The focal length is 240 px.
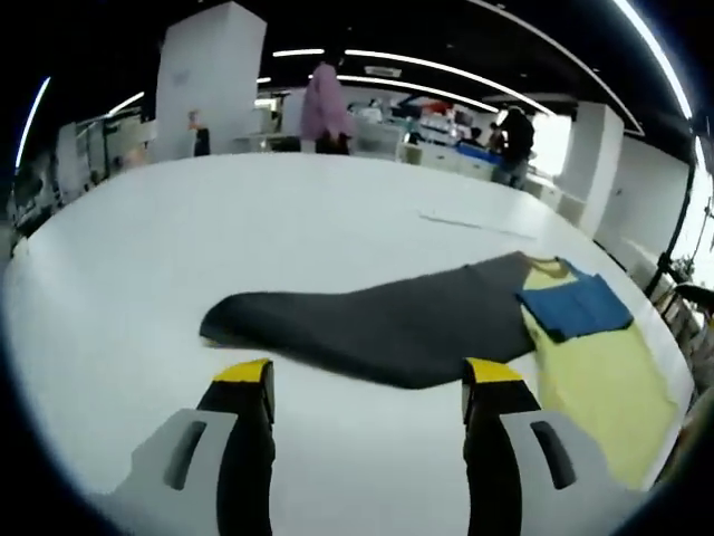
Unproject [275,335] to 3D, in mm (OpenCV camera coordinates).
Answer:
(-71, 56, 166)

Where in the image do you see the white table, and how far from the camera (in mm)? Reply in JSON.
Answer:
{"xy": [223, 223], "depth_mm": 342}

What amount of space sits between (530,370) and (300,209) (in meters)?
0.419

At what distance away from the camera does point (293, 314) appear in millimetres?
186

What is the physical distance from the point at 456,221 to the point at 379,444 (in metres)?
0.415

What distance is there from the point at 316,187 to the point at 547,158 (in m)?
5.461

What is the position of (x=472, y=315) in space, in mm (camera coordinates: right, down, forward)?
(111, 56, 227)

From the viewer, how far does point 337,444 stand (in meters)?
0.112

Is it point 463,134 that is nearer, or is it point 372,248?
point 372,248

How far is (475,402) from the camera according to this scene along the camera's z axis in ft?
0.230

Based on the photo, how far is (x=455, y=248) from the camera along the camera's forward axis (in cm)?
35.0

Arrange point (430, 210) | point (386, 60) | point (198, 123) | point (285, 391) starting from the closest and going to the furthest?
point (285, 391) → point (430, 210) → point (198, 123) → point (386, 60)

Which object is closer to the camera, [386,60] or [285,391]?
[285,391]

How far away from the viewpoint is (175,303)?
0.600 ft

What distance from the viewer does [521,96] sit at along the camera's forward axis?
341.3cm

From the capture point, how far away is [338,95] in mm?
1370

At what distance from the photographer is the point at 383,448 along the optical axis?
0.371 feet

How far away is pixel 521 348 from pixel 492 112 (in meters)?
6.378
